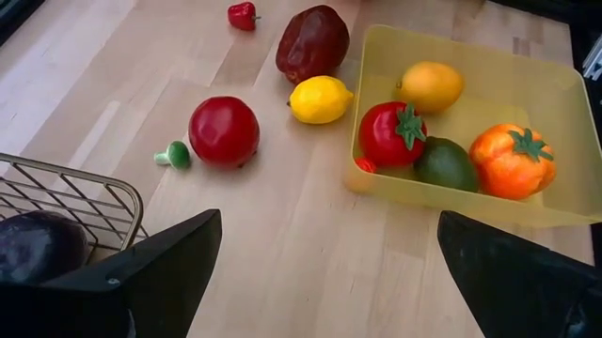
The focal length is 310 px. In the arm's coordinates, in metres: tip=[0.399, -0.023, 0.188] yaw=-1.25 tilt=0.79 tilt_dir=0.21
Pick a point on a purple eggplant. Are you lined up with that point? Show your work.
Purple eggplant: at (42, 238)
Going straight down, the gripper lands at: (293, 280)
Offset right in the image ~ -0.183 m
Offset up in the image ~ 0.019 m
Image right, in the arm's axes = (cos(yaw), sin(yaw)) = (cos(-1.25), sin(-1.25)) = (0.315, -0.949)
Image up, in the arm's axes = (-sin(yaw), cos(yaw)) = (0.949, 0.315)
Move = offset right * image right + offset up * image up = -0.183 * (0.315, -0.949) + 0.019 * (0.949, 0.315) = (-0.040, 0.180) m
Target = tip + move = (0.399, -0.023) + (-0.040, 0.180) = (0.359, 0.157) m
Length of the move = sqrt((-0.040)**2 + 0.180**2) = 0.184 m
Lined up (within 0.02 m)? 0.184 >= 0.02, so no
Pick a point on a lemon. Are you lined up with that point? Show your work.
Lemon: at (321, 97)
Going straight down, the gripper lands at: (293, 280)
Offset right in the image ~ 0.024 m
Offset up in the image ~ 0.176 m
Image right, in the arm's axes = (cos(yaw), sin(yaw)) = (cos(-1.25), sin(-1.25)) = (0.315, -0.949)
Image up, in the arm's axes = (-sin(yaw), cos(yaw)) = (0.949, 0.315)
Move = offset right * image right + offset up * image up = 0.024 * (0.315, -0.949) + 0.176 * (0.949, 0.315) = (0.175, 0.033) m
Target = tip + move = (0.399, -0.023) + (0.175, 0.033) = (0.574, 0.010) m
Length of the move = sqrt(0.175**2 + 0.033**2) = 0.178 m
Lined up (within 0.02 m)? 0.178 >= 0.02, so no
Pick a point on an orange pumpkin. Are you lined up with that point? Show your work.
Orange pumpkin: at (511, 154)
Going straight down, the gripper lands at: (293, 280)
Offset right in the image ~ 0.211 m
Offset up in the image ~ 0.113 m
Image right, in the arm's axes = (cos(yaw), sin(yaw)) = (cos(-1.25), sin(-1.25)) = (0.315, -0.949)
Image up, in the arm's axes = (-sin(yaw), cos(yaw)) = (0.949, 0.315)
Move = offset right * image right + offset up * image up = 0.211 * (0.315, -0.949) + 0.113 * (0.949, 0.315) = (0.174, -0.165) m
Target = tip + move = (0.399, -0.023) + (0.174, -0.165) = (0.573, -0.188) m
Length of the move = sqrt(0.174**2 + (-0.165)**2) = 0.240 m
Lined up (within 0.02 m)? 0.240 >= 0.02, so no
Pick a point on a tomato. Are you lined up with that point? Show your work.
Tomato: at (224, 126)
Going straight down, the gripper lands at: (293, 280)
Offset right in the image ~ -0.070 m
Offset up in the image ~ 0.129 m
Image right, in the arm's axes = (cos(yaw), sin(yaw)) = (cos(-1.25), sin(-1.25)) = (0.315, -0.949)
Image up, in the arm's axes = (-sin(yaw), cos(yaw)) = (0.949, 0.315)
Move = offset right * image right + offset up * image up = -0.070 * (0.315, -0.949) + 0.129 * (0.949, 0.315) = (0.100, 0.107) m
Target = tip + move = (0.399, -0.023) + (0.100, 0.107) = (0.499, 0.084) m
Length of the move = sqrt(0.100**2 + 0.107**2) = 0.146 m
Lined up (within 0.02 m)? 0.146 >= 0.02, so no
